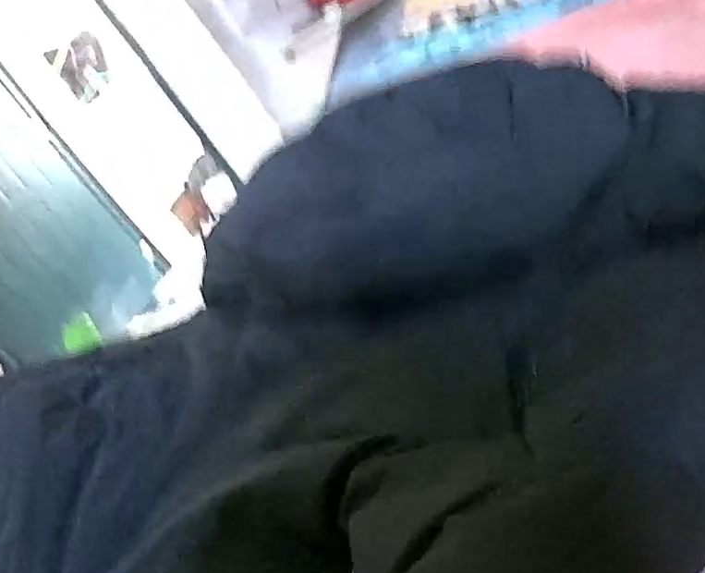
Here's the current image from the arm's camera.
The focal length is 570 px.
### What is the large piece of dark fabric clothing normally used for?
It is normally worn on the body for cover and warmth.

### What distance separates the surface at <507, 84> from the camera? A rough figure will do.
Looks like 33 cm.

### Ranking the jacket at <461, 339> and the surface at <1, 327> by distance from the camera, which comes out farther?
The surface at <1, 327> is the farther one.

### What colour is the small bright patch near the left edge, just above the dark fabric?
The small bright patch is green.

### If you measured straight from the surface at <1, 327> to the jacket at <461, 339> with a ruler, what would you get? A rough figure will do.
They're about 207 cm apart.

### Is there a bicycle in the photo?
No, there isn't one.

